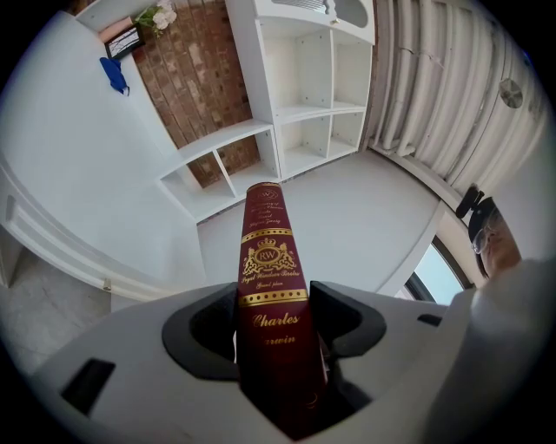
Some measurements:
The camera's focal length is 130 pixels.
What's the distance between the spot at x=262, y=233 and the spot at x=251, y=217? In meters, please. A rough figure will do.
0.02 meters.
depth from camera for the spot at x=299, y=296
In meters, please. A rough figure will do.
0.07 meters.
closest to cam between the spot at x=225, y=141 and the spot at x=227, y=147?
The spot at x=225, y=141.
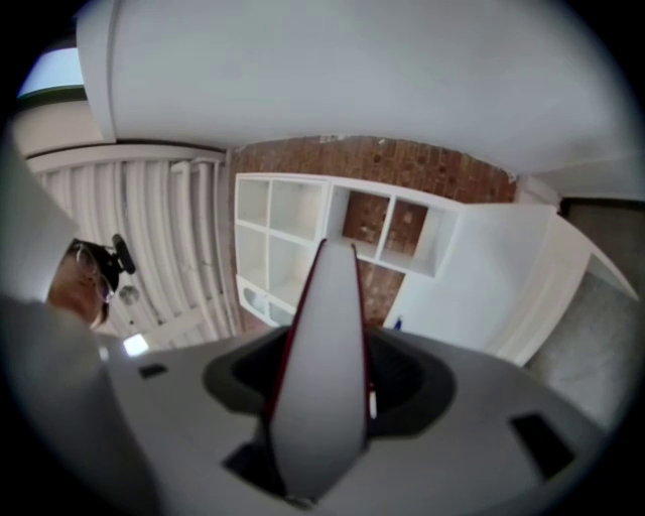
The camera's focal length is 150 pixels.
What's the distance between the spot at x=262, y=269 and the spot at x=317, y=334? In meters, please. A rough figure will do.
1.18 meters.
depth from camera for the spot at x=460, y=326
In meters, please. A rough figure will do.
0.38 meters.
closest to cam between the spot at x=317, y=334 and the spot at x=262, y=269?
The spot at x=317, y=334.
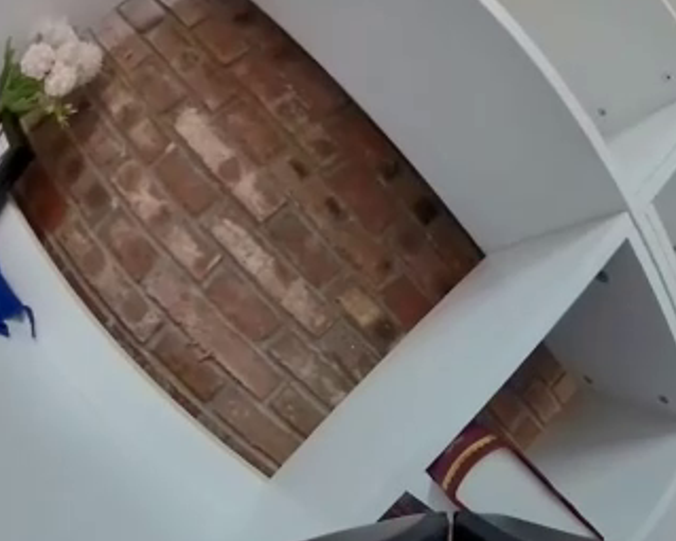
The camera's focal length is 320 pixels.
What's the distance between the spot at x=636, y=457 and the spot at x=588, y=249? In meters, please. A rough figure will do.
0.27 meters.
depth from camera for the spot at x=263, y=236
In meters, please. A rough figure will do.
0.47 meters.
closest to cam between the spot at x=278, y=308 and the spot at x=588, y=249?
The spot at x=588, y=249.
